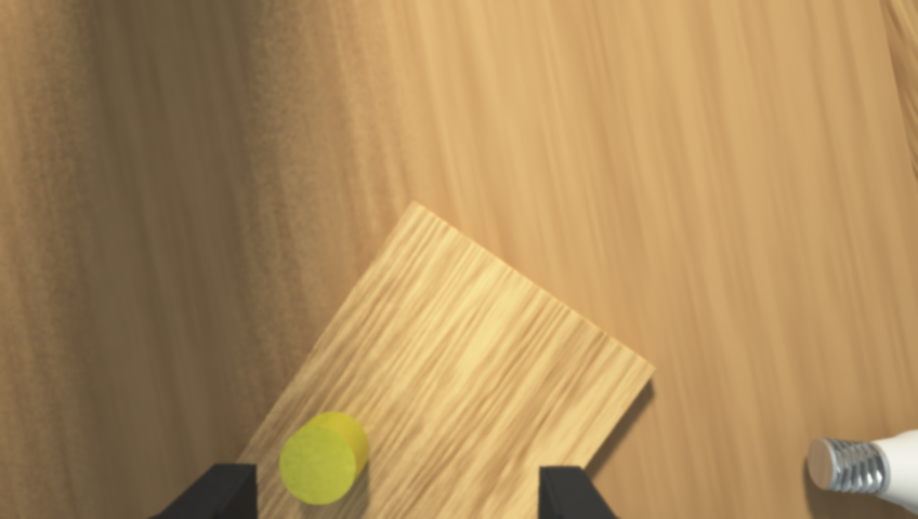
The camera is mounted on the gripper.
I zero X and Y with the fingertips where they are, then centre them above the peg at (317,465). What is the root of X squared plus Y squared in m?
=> roughly 0.028 m
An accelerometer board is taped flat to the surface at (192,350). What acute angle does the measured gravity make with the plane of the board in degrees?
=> roughly 90 degrees
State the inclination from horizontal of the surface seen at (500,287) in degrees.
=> roughly 0 degrees
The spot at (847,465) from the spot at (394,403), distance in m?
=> roughly 0.123 m
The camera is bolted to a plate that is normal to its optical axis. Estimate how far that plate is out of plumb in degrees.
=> roughly 85 degrees
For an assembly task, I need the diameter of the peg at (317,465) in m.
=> roughly 0.021 m
